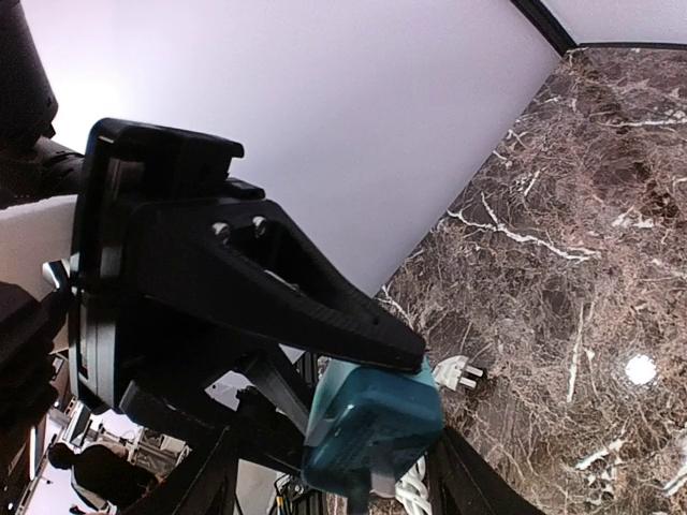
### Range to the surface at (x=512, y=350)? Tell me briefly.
Looks like 31.3 cm.

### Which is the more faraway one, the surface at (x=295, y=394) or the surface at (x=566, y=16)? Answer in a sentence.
The surface at (x=566, y=16) is deeper.

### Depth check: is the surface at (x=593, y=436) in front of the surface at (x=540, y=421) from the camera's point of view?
Yes

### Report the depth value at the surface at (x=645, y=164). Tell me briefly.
Looks like 25.6 cm.

